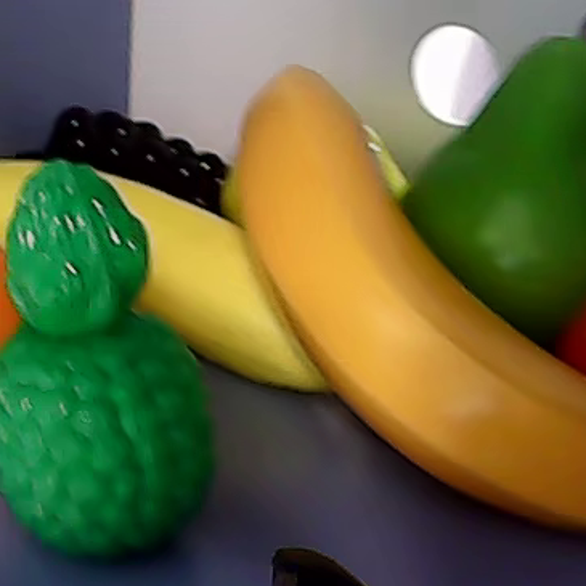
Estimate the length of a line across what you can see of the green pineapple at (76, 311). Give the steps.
Physical span ≈ 7.1 cm
Edge pixels: (48, 160), (122, 553)
Apparent span = √((122 - 48)² + (553 - 160)²) = 400 px
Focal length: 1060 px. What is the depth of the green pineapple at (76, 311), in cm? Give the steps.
Distance from the camera = focal length × physical span / apparent span = 1060 × 7.1 / 400 = 18.8 cm
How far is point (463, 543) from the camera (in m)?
0.209
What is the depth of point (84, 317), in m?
0.180
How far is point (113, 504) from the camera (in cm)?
18.2
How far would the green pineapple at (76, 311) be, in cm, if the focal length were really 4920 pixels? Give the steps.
Distance from the camera = focal length × physical span / apparent span = 4920 × 7.1 / 400 = 87.3 cm
